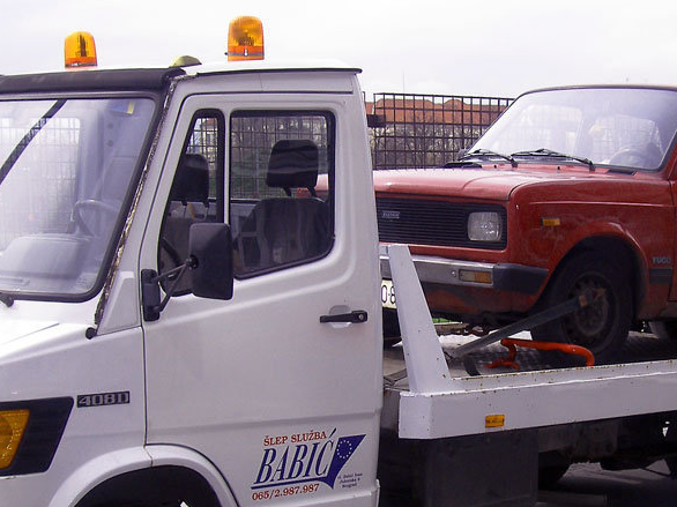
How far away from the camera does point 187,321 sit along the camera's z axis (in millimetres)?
5124

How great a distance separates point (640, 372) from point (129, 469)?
280 cm

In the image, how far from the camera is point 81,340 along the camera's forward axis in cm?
485

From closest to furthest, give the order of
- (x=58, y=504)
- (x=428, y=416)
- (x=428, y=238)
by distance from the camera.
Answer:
(x=58, y=504) < (x=428, y=416) < (x=428, y=238)

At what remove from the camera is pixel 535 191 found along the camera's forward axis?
673cm

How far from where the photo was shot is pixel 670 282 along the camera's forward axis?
7.32 m

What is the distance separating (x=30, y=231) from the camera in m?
5.26

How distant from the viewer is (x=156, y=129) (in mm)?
5150

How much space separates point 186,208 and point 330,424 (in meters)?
1.12

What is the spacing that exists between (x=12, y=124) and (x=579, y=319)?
3116mm

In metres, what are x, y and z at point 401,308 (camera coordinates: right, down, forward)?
(0.27, 0.24, 5.86)

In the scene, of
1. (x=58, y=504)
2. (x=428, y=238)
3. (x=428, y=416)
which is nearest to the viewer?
(x=58, y=504)

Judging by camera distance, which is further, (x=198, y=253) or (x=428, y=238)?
(x=428, y=238)

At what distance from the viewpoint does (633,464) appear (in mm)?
7450

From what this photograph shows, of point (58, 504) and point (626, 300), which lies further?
point (626, 300)

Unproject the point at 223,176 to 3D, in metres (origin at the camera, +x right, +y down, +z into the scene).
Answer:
(-0.44, -0.30, 5.27)

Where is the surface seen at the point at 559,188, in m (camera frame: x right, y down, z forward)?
(1.12, -0.33, 6.84)

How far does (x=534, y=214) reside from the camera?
21.9 ft

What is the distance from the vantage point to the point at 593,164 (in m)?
7.48

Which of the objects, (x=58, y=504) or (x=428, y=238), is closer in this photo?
(x=58, y=504)

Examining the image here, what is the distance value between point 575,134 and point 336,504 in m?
3.04

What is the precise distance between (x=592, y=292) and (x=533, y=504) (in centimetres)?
127

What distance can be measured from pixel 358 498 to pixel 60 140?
1922 mm
